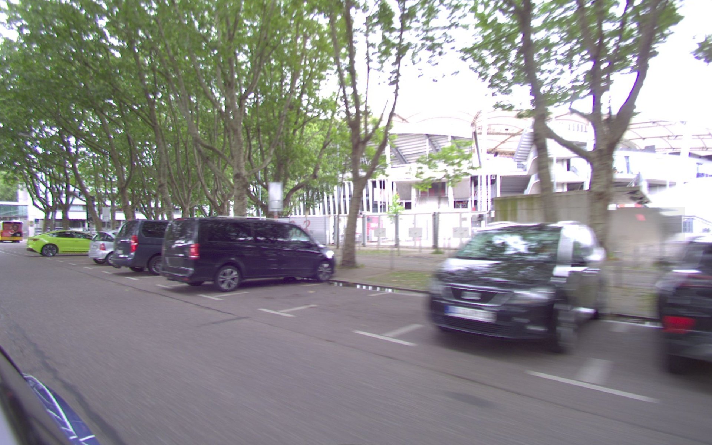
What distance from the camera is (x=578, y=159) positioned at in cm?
7578

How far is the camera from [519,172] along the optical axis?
75.8 metres

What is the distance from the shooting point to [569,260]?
588 centimetres

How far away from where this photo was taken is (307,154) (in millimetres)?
25196

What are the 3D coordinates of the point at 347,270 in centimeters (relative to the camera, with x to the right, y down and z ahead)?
(-10, 176, 1355)

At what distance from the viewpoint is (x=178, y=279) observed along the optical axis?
8.95m

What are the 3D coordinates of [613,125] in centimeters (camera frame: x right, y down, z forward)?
(1099, -388, 1544)

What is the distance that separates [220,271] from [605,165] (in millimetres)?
14290

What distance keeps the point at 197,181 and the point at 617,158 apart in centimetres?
3572

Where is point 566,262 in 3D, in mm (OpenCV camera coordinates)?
(3447, 639, 5893)

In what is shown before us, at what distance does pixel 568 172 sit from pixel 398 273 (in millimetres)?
74340

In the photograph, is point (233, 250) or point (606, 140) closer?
point (233, 250)

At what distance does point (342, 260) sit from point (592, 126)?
11.0 meters

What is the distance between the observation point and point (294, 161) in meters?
26.0

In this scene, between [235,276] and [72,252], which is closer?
[235,276]

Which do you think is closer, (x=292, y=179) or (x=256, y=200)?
(x=292, y=179)

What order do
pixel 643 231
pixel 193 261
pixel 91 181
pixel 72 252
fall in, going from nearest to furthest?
pixel 193 261 → pixel 72 252 → pixel 643 231 → pixel 91 181

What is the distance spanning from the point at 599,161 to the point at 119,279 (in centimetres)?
1766

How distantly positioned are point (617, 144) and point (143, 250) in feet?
58.0

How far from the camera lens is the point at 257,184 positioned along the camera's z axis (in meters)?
28.5

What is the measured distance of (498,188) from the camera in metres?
77.2

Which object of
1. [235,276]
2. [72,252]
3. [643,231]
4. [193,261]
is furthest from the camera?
[643,231]

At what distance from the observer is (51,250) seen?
22.5 metres
